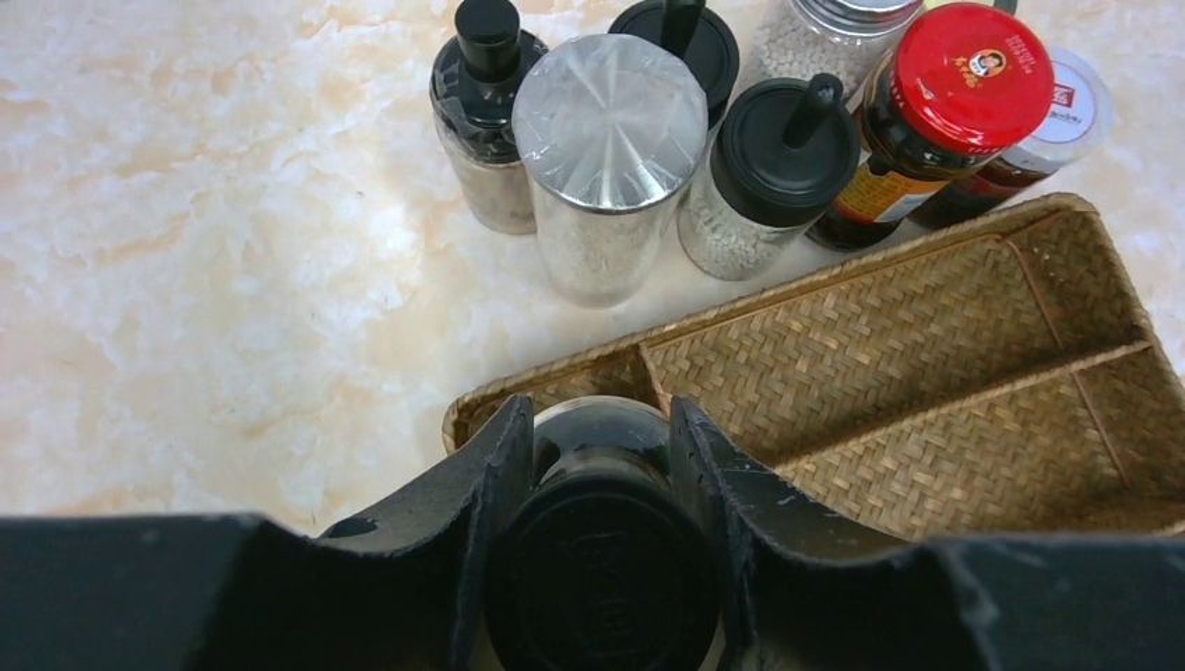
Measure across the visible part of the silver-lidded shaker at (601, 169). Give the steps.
Real size ≈ 6.3 cm
Edge pixels: (529, 185), (704, 148)
Apparent size = √((704 - 529)² + (185 - 148)²) = 179 px
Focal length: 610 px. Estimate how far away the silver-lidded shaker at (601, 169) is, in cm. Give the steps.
Distance from the camera = focal length × real size / apparent size = 610 × 6.3 / 179 = 21.5 cm
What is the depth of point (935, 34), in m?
0.24
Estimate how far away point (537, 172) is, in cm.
20.9
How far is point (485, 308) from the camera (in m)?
0.35
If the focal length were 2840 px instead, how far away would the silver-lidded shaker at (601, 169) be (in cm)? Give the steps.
Distance from the camera = focal length × real size / apparent size = 2840 × 6.3 / 179 = 100.0 cm
